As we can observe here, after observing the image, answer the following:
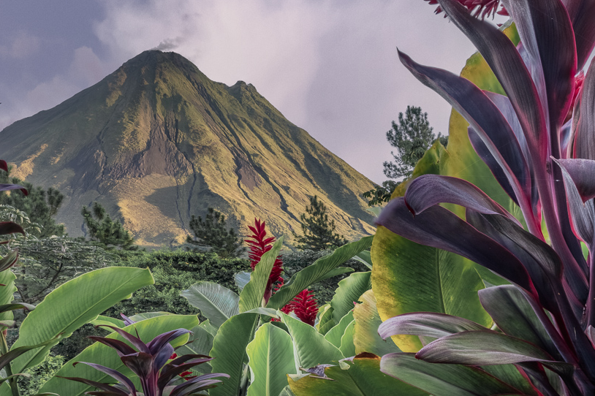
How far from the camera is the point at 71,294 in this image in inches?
39.5

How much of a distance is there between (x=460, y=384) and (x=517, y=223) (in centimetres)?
18

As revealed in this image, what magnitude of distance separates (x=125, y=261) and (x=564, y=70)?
33.4ft

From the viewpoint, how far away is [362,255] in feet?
5.44

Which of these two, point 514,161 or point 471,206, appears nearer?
point 471,206

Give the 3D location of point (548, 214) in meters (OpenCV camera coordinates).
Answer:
(0.24, 0.02, 0.53)

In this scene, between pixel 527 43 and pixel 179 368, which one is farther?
pixel 179 368

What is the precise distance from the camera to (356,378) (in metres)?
0.68

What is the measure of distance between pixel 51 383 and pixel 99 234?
932 inches

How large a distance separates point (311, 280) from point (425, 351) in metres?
1.17

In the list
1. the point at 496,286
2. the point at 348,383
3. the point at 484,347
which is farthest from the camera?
the point at 348,383

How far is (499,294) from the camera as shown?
0.54 m

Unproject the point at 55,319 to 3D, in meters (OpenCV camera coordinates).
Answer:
(-0.52, 0.26, 1.01)

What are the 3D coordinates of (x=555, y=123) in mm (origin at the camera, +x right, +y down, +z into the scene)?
(246, -71, 530)

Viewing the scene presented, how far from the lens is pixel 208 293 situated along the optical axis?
1.85 metres

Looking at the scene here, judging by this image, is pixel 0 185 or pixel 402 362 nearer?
pixel 402 362

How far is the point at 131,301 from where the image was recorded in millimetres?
7495

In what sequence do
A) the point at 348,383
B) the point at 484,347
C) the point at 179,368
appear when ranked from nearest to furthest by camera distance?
1. the point at 484,347
2. the point at 348,383
3. the point at 179,368

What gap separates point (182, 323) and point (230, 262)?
852cm

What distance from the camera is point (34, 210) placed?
2459cm

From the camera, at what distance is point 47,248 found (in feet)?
26.2

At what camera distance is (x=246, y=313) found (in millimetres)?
1184

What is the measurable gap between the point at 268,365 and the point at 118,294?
36cm
